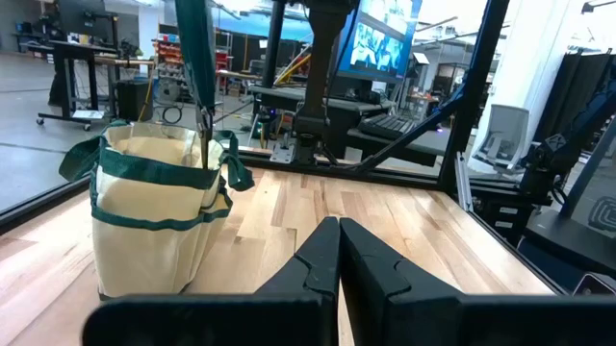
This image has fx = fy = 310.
Between point (306, 101) and point (350, 116), the greater distance from the camera belongs to point (350, 116).
A string stretched from point (75, 311) to the bag at pixel (158, 216) would measure 7 inches.
The segment joining point (306, 101) and point (19, 295) has a length of 22 inches.
In terms of distance to the camera, between the bag at pixel (158, 216) and point (406, 243) the larger belongs to point (406, 243).
Of point (308, 218) and point (75, 311), the one nearer the lens is point (75, 311).
Along the camera's viewing axis, point (19, 295) is 14 inches out.
